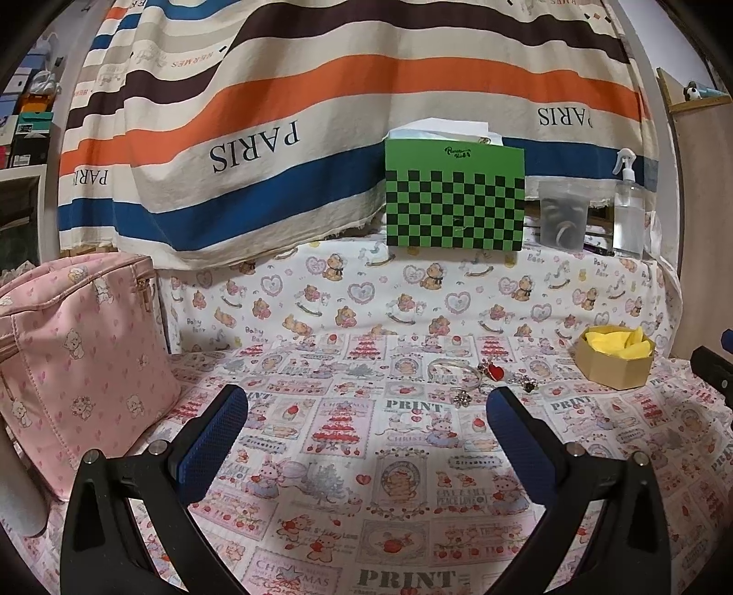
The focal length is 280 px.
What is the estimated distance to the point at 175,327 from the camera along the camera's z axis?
430 millimetres

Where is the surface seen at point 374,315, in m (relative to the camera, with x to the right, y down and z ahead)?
(0.013, 0.014, 0.395)

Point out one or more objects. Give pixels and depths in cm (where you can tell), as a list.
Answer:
- clear tub (562,219)
- silver bangle (447,364)
- red heart pendant (495,371): 30.5 cm
- pink bear-print bag (77,348)
- gold octagonal box (615,361)
- green checkered box (452,202): 30.6 cm

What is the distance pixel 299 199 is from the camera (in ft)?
1.12

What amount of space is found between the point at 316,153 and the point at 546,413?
401mm

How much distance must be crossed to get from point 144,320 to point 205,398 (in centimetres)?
11.6

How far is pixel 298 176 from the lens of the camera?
0.33 metres

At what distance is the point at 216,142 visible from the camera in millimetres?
269

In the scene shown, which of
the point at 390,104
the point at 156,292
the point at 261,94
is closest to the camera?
the point at 261,94

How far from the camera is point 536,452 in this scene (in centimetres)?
6.4

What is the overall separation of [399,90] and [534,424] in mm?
466

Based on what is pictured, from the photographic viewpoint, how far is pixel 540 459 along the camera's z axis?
61 millimetres

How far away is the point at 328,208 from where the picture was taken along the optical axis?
1.202 ft

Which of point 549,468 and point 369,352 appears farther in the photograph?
point 369,352

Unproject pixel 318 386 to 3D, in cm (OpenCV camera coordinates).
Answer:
(-5.0, 8.9, 29.6)

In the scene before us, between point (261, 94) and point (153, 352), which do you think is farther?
point (261, 94)

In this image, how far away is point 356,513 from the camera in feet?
0.49

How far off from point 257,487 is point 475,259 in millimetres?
351
